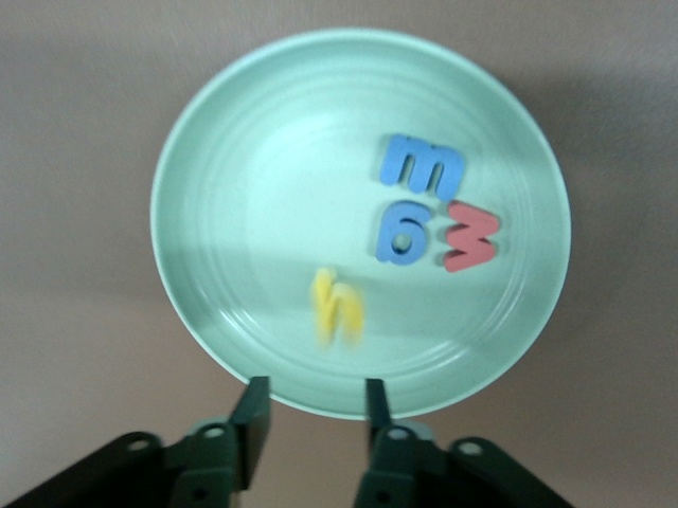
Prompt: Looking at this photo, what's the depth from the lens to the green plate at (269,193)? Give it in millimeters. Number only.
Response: 213

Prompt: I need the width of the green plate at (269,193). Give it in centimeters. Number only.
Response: 19.4

